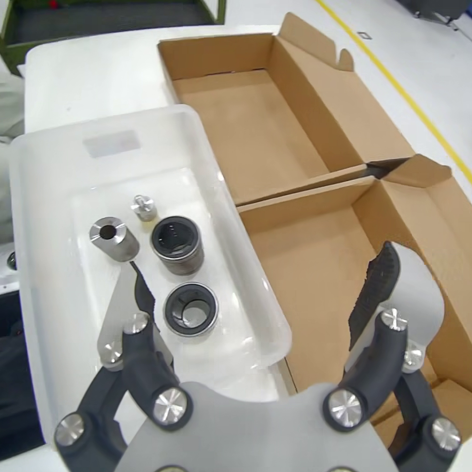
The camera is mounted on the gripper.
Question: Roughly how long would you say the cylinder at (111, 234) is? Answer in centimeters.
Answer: approx. 5.9cm

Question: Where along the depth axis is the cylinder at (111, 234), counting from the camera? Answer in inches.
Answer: approx. 10.5in

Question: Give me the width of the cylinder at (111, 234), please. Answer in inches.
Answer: approx. 1.5in

